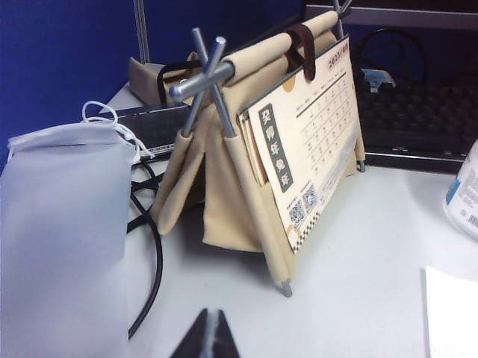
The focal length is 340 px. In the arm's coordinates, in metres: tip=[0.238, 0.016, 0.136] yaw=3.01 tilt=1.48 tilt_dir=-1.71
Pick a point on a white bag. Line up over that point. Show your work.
White bag: pixel (64, 224)
Where the gripper would land: below the picture
Offset right in the picture ≈ -0.130 m
Offset up in the picture ≈ 0.144 m
Picture right, in the arm's axes = (cos(yaw), sin(yaw)) = (cos(3.01), sin(3.01)) = (-0.991, 0.131)
Picture up, in the arm's axes = (-sin(yaw), cos(yaw)) = (-0.131, -0.991)
Move = offset right · picture right + offset up · picture up = -0.130 · (-0.991, 0.131) + 0.144 · (-0.131, -0.991) = (0.110, -0.160) m
New position = tip + move = (0.238, 0.016) + (0.110, -0.160) = (0.348, -0.144) m
Length of the move = √(0.110² + (-0.160)²) = 0.194 m
Lined up before moving (within 0.02 m)? 0.194 ≥ 0.02, so no
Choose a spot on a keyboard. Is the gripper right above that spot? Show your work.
Keyboard: pixel (418, 120)
Where the gripper would land: below the picture
Offset right in the picture ≈ 0.205 m
Offset up in the picture ≈ 0.303 m
Picture right, in the arm's axes = (cos(yaw), sin(yaw)) = (cos(3.01), sin(3.01)) = (-0.991, 0.131)
Picture up, in the arm's axes = (-sin(yaw), cos(yaw)) = (-0.131, -0.991)
Move = offset right · picture right + offset up · picture up = 0.205 · (-0.991, 0.131) + 0.303 · (-0.131, -0.991) = (-0.243, -0.273) m
New position = tip + move = (0.238, 0.016) + (-0.243, -0.273) = (-0.005, -0.257) m
Length of the move = √((-0.243)² + (-0.273)²) = 0.365 m
Lined up (within 0.02 m)? 0.365 ≥ 0.02, so no
